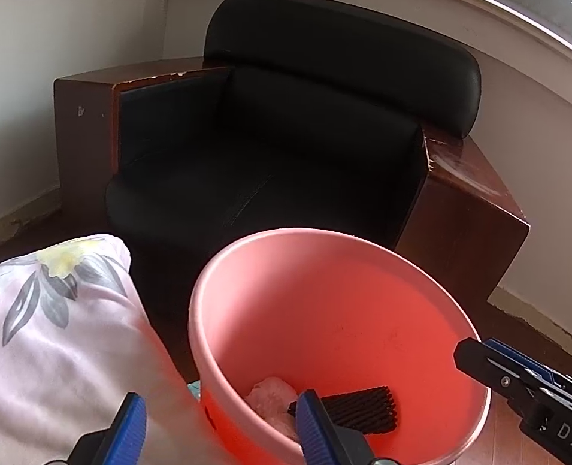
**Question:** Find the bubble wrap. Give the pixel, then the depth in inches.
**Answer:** I can't spot any bubble wrap.

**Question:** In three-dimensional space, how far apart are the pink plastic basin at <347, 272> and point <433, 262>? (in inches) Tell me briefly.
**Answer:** Roughly 10.4 inches in a straight line.

